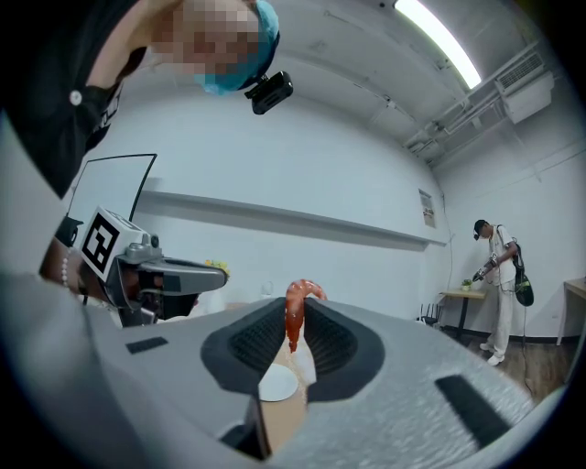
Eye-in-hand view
### Guess how far the orange shrimp at <296, 311> is from the lens. [mm]
103 mm

### Please give distance of the orange shrimp at <296, 311> from the spot at <379, 131>. [mm]
2527 mm

### Is it the case that the spot at <340, 107> lies farther from the camera than the spot at <374, 296>? Reply YES or NO.
YES

### i need the depth for the spot at <287, 231>
[mm]
1139 mm

### What's the depth to the spot at <322, 168>? [mm]
1171 mm

### Depth-wise, the spot at <379, 131> or the spot at <341, 200>: which comes first?
the spot at <341, 200>

### How far does the camera sit from the spot at <178, 289>? [mm]
124 mm

